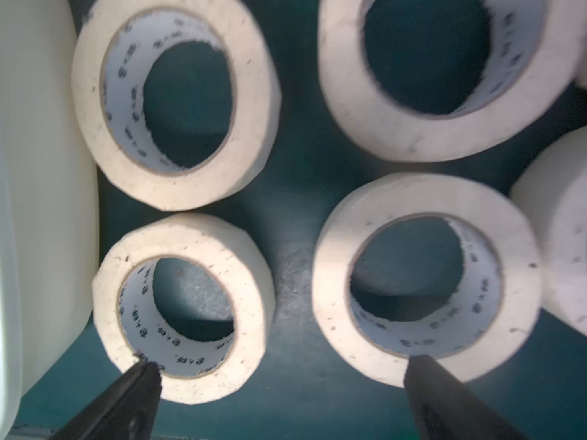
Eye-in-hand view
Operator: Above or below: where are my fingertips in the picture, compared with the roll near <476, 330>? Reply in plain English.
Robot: In the picture, the fingertips are below the roll near <476, 330>.
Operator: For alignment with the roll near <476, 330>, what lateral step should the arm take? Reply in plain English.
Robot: The lateral move that lines the hand up with the roll near <476, 330> is 11.3 centimeters right.
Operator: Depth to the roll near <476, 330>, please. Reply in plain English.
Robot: The camera is separated from the roll near <476, 330> by 15.2 centimeters.
